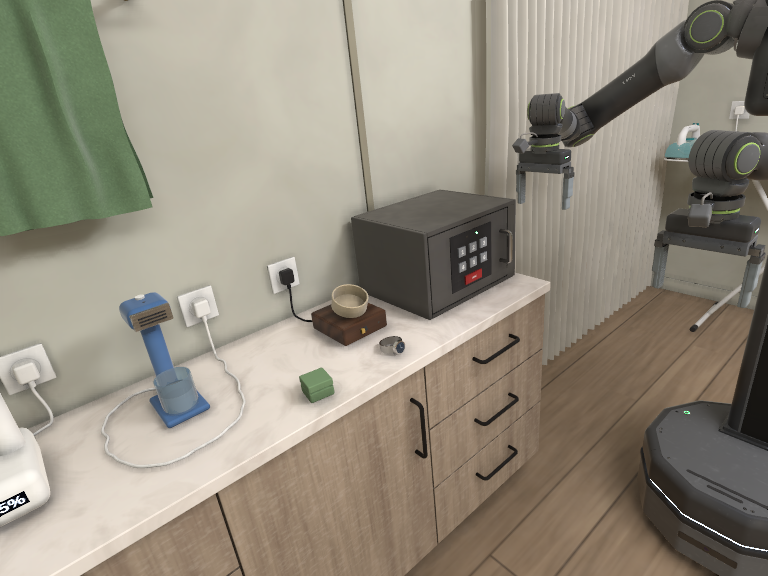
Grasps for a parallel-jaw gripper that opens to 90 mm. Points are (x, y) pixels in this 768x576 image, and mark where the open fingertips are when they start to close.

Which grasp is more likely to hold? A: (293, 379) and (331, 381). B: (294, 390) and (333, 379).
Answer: B

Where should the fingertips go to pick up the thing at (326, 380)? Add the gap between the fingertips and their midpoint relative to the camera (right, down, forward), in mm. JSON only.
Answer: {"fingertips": [[298, 388], [337, 392]], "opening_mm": 89, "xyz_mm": [-140, 215, 988]}

